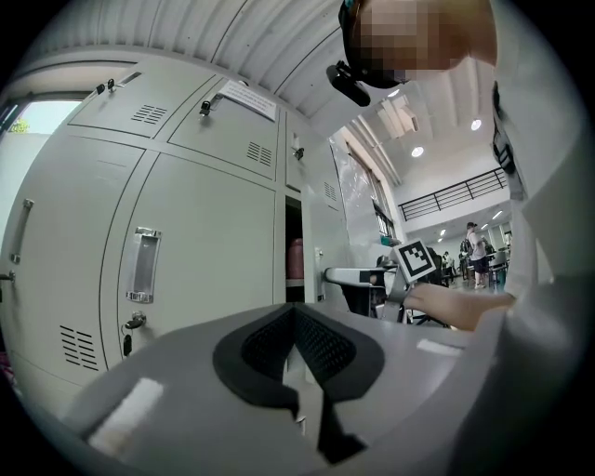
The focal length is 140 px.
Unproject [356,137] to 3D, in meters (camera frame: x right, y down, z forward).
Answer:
(1.810, -2.970, 3.494)

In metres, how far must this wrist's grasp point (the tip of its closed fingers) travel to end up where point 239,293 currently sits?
0.161

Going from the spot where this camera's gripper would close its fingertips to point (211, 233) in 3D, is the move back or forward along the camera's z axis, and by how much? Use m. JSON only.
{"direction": "forward", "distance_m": 0.108}

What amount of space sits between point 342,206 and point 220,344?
22.40 inches

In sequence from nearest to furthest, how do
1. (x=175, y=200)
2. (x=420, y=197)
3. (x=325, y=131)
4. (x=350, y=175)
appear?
(x=175, y=200) < (x=350, y=175) < (x=325, y=131) < (x=420, y=197)

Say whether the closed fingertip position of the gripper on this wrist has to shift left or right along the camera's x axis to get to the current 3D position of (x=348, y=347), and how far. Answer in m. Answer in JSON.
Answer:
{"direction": "right", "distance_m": 0.018}

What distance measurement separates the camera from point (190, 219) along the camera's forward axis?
7.83 inches

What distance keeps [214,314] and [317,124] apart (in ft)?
5.844

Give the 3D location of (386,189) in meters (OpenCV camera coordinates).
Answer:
(3.801, -1.988, 5.158)

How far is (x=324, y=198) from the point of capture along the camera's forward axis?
0.471 meters

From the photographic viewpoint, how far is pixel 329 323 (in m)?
0.075

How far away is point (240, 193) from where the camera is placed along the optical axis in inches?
10.68

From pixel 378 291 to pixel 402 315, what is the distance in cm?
6.3

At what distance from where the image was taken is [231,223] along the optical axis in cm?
24.5

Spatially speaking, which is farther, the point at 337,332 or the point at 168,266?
the point at 168,266

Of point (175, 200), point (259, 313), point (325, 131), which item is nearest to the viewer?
point (259, 313)

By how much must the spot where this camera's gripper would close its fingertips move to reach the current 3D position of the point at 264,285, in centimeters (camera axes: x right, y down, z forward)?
(-6.8, 4.2, 14.7)

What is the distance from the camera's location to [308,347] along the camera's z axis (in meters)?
0.083

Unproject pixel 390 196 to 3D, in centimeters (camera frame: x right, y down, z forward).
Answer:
(387.5, -163.9, 504.8)

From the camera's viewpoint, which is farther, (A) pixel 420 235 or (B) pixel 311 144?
(A) pixel 420 235

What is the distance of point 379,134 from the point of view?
3.683 meters

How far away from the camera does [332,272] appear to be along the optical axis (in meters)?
0.244

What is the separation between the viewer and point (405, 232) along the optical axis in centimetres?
506.5

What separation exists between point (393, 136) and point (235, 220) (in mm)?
6017

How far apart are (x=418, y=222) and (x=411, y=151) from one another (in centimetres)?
292.6

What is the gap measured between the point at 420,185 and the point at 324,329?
738.5 cm
